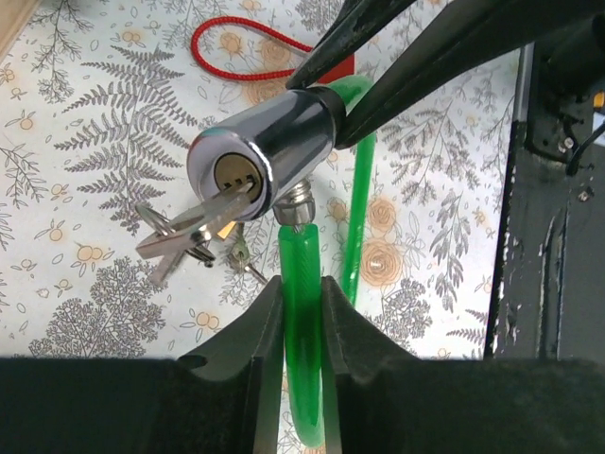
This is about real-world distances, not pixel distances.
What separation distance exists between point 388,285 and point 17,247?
27.6cm

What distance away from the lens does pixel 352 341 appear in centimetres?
8.5

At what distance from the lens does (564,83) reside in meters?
0.399

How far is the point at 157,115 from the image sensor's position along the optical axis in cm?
32.6

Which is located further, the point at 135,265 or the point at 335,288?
the point at 135,265

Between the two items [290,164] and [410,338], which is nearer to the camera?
[290,164]

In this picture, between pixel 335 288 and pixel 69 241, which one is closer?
pixel 335 288

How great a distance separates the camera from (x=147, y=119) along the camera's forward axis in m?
0.324

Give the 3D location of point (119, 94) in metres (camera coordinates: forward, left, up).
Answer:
(0.324, 0.145, 0.105)

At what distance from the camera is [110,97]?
322 mm

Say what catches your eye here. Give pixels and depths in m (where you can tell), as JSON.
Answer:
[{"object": "green cable", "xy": [300, 274]}, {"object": "key", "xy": [191, 222], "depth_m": 0.079}, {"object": "chrome cylinder", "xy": [272, 151], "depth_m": 0.089}]

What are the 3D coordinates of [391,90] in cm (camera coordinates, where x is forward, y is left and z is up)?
(11.3, -2.5, 3.8)

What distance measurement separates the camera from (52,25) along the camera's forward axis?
0.326 meters

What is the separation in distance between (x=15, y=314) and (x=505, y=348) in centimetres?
37.6

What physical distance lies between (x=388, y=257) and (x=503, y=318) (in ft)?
0.382

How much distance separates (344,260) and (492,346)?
149mm

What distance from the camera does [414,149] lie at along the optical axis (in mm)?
369

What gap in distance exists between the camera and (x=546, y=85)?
0.409 m
